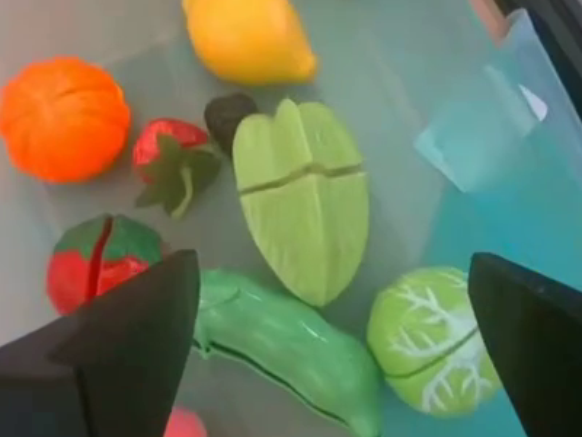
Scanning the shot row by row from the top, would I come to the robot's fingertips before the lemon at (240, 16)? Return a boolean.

False.

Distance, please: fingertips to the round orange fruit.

Roughly 5.3 in.

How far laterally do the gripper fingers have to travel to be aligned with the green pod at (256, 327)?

0.9 in left, more or less.

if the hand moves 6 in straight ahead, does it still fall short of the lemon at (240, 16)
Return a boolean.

false

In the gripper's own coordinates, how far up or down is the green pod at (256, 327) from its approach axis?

Move 1.9 in down.

